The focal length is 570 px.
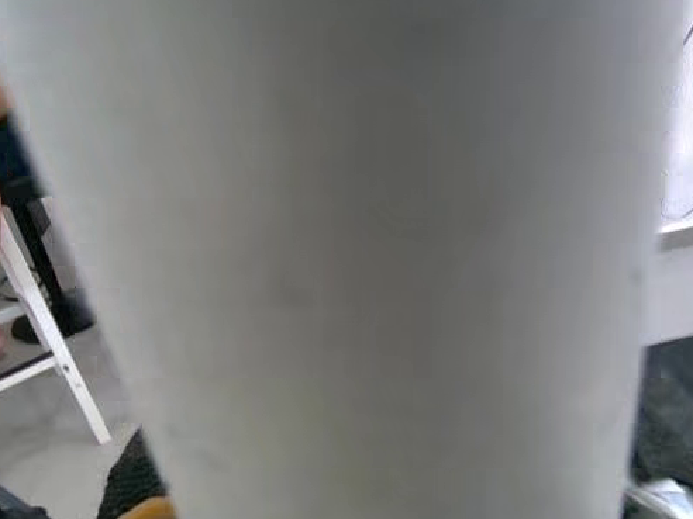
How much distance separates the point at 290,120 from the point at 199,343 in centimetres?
2.3

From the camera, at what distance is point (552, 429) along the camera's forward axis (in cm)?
5.7

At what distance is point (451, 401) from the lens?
5.4 cm

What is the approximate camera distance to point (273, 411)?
54 mm

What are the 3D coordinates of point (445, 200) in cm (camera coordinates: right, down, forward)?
(0.8, -0.5, 4.7)

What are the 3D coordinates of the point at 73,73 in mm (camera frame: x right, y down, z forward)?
(-23, -15, 46)

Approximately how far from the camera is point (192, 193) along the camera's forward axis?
47 millimetres

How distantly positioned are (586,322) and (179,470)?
0.046 metres

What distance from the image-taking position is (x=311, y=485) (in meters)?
0.058

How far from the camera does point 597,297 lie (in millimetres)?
53

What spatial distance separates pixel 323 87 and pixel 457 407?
1.25 inches

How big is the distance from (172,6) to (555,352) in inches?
1.74

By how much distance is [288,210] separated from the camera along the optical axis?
48 millimetres

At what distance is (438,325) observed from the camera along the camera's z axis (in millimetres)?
51
